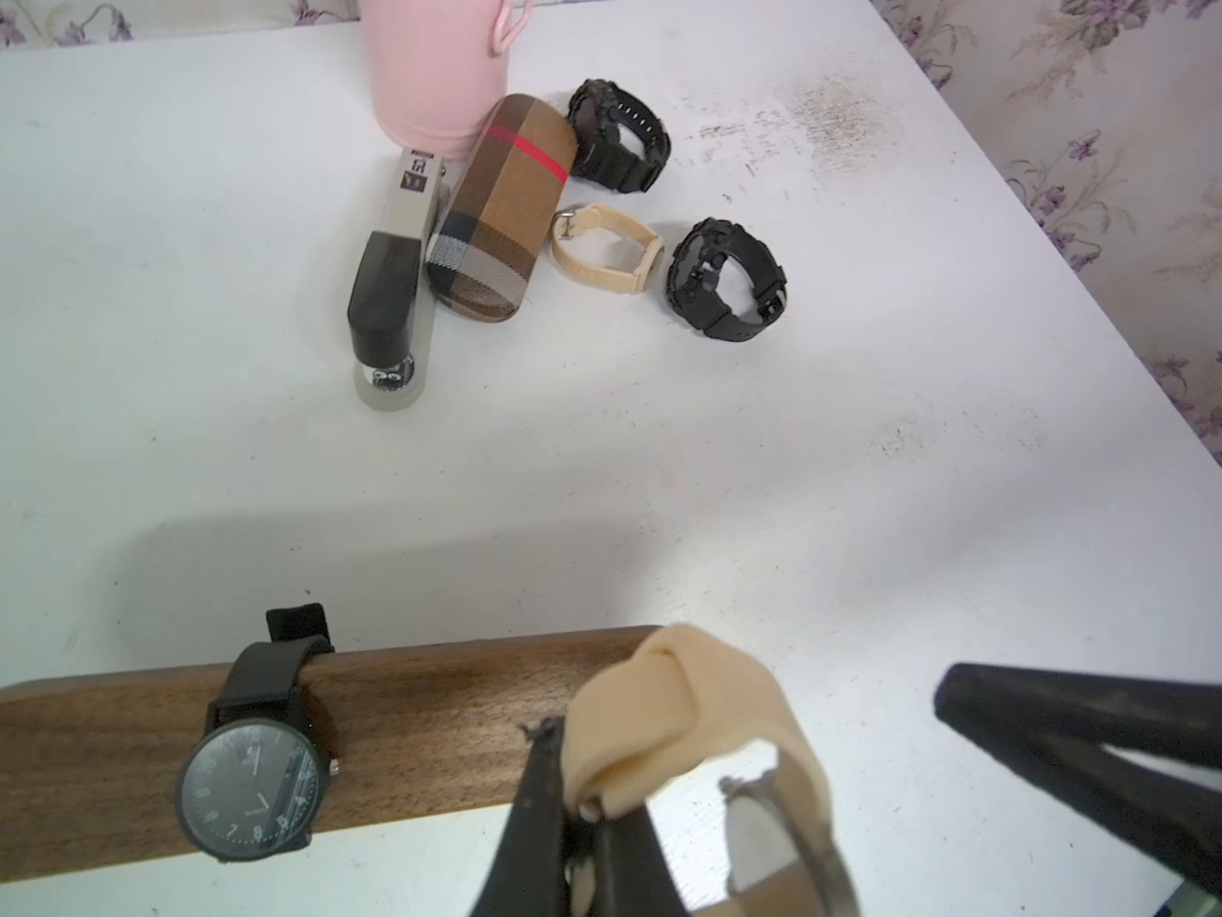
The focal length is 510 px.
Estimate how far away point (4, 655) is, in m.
0.222
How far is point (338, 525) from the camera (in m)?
0.266
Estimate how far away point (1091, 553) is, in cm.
35.8
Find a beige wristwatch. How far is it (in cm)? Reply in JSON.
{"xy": [586, 218], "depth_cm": 35.2}
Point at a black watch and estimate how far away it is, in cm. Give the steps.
Position in the image: (256, 775)
Endpoints: (208, 708), (328, 756)
Apparent span = sqrt((328 - 208)**2 + (756 - 708)**2) = 129 px
True span ~ 3.8 cm
Distance = focal length * true span / apparent span = 510 * 3.8 / 129 = 15.0 cm
